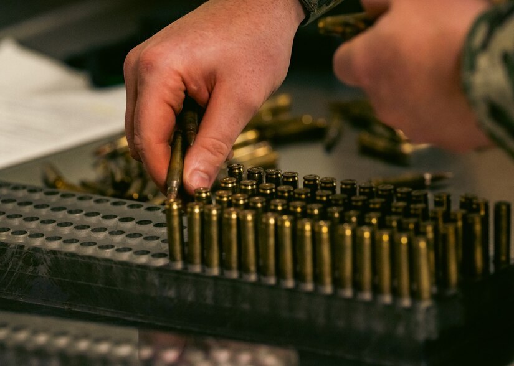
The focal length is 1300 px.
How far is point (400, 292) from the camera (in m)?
0.736
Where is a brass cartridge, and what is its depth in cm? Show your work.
Pixel: (286, 250)
Edges: (285, 215), (287, 287)
Span in pixels = √((287 - 285)² + (287 - 215)²) = 72 px
Physical span ≈ 4.3 cm
Depth = focal length · physical span / span in pixels = 1300 · 4.3 / 72 = 77.6 cm
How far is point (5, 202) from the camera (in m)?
0.917
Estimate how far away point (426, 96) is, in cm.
78.4
